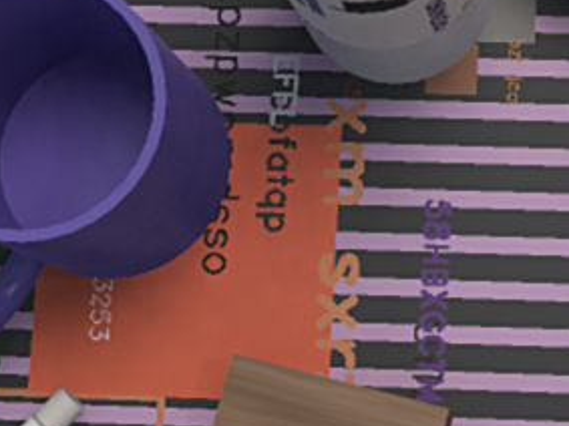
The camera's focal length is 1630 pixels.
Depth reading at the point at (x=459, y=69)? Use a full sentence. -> The point at (x=459, y=69) is at a depth of 498 mm.
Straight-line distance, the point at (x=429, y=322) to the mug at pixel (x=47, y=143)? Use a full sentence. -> The straight-line distance between the point at (x=429, y=322) and the mug at pixel (x=47, y=143) is 129 mm.
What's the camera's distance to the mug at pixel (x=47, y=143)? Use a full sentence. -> Relative to the camera, the mug at pixel (x=47, y=143) sits at a depth of 513 mm.
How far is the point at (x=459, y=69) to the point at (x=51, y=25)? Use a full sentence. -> distance from the point at (x=459, y=69) to the point at (x=51, y=25) is roughly 120 mm
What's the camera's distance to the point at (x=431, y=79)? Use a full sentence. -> The photo places the point at (x=431, y=79) at a depth of 499 mm.
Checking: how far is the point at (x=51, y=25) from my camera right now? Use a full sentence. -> The point at (x=51, y=25) has a depth from the camera of 484 mm.
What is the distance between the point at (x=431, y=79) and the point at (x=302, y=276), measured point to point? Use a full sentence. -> The 3D distance between the point at (x=431, y=79) and the point at (x=302, y=276) comes to 72 mm.
